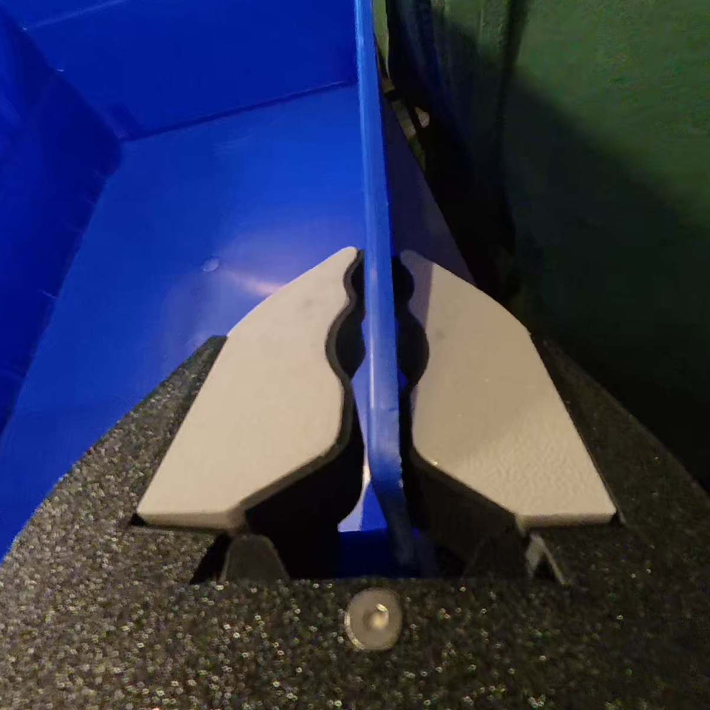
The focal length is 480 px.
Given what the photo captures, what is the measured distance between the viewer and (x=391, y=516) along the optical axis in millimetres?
91

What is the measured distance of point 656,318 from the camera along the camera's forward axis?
16.9 cm

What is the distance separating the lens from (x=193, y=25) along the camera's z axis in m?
0.25

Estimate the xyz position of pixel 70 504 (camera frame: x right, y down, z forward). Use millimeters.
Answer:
(-38, 19, 70)

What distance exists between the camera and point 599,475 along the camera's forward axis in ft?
0.23

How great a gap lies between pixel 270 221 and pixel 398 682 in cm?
22.5

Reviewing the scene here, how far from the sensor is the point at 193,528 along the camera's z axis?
67 mm

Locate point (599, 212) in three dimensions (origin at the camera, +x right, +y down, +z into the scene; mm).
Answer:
(91, -55, 168)

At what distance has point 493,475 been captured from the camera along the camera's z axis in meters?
0.07

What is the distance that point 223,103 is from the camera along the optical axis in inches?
11.43

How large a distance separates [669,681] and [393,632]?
0.03 m

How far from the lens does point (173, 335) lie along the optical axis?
22.8 centimetres

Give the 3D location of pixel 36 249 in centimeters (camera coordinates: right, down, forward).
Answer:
(-16.6, -5.8, 25.3)

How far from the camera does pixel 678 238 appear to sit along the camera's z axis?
0.481ft
